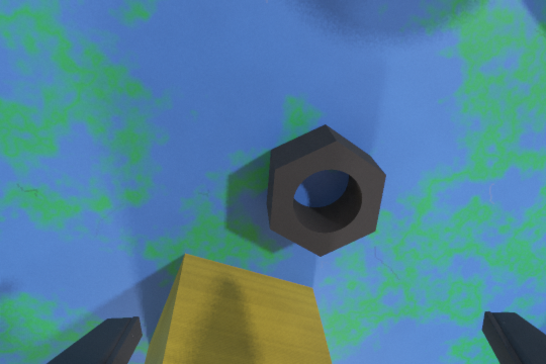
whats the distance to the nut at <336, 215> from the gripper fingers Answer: about 7.3 centimetres
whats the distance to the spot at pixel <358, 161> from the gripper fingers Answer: about 6.6 centimetres
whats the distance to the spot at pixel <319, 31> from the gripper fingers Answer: about 9.7 centimetres
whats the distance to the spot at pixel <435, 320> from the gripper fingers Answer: about 13.3 centimetres
